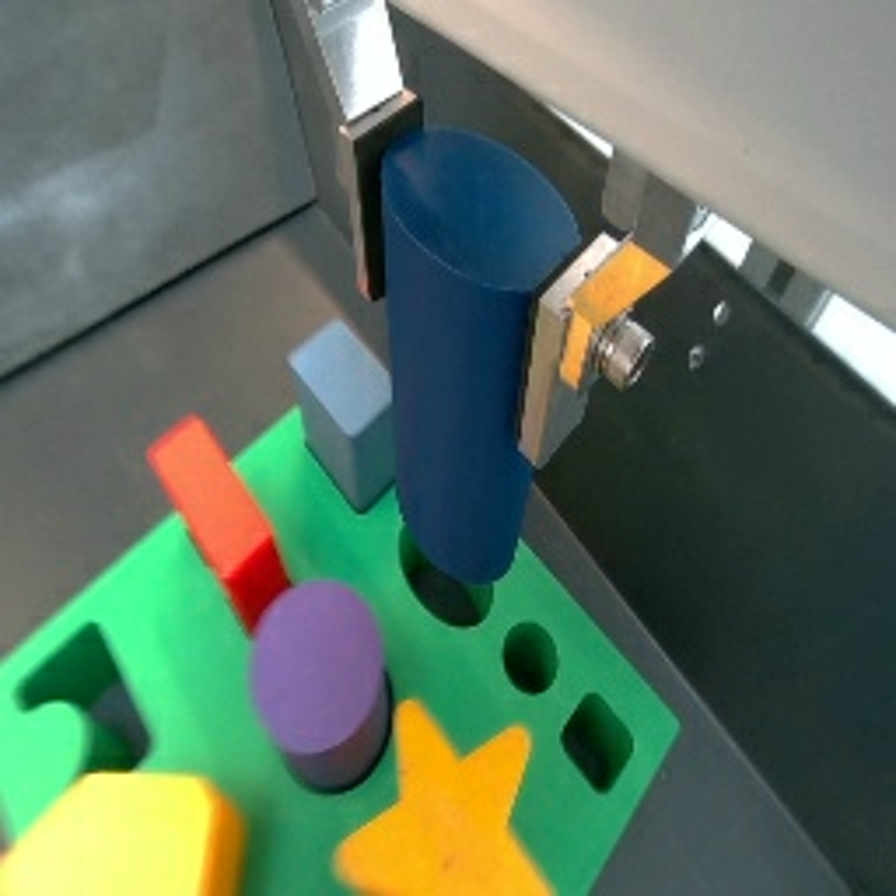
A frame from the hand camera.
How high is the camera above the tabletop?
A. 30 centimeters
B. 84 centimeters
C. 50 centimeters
A
